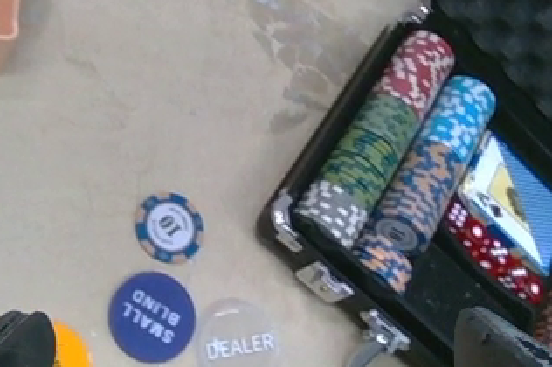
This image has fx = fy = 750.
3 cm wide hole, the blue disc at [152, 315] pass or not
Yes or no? no
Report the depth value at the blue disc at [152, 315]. ~39.4 cm
